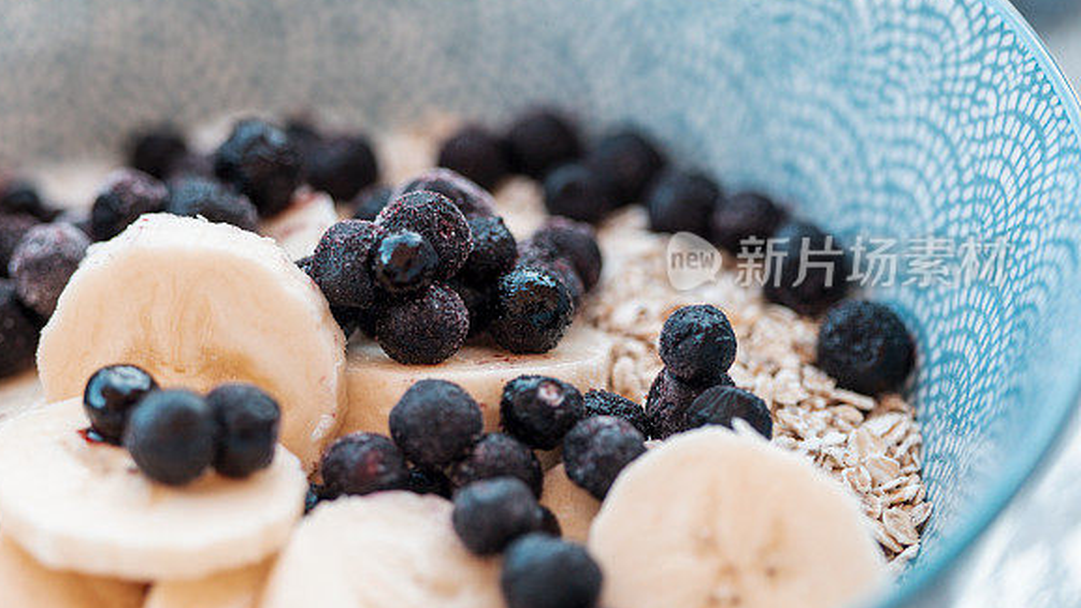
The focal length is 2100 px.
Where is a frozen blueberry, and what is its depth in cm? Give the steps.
Location: (548, 580)
Opposite edges: (500, 575), (601, 586)
Span in the image = sqrt((601 - 500)**2 + (586 - 575)**2) = 102 px
Physical span ~ 1.0 cm
Depth = focal length * physical span / span in the image = 2100 * 1.0 / 102 = 20.6 cm
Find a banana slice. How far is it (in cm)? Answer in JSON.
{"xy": [129, 507], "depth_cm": 22.0}
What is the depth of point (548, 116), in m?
0.33
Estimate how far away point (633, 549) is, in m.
0.22
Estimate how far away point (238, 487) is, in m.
0.22
